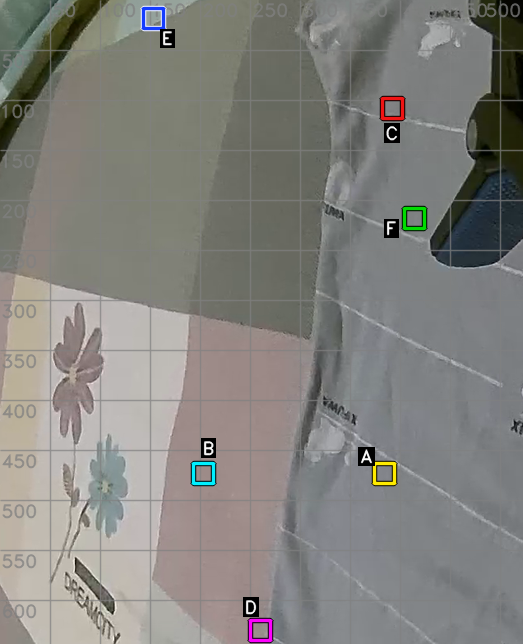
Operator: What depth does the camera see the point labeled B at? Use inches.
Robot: Roughly 13.2 inches.
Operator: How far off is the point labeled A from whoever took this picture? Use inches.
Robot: Roughly 9.2 inches.
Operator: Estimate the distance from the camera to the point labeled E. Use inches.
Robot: Roughly 18.9 inches.
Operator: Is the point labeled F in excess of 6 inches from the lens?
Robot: Yes.
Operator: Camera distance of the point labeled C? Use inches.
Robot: Roughly 10.2 inches.
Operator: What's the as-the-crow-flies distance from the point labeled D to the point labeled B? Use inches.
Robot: Roughly 3.7 inches.
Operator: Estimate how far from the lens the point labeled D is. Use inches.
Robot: Roughly 11.0 inches.
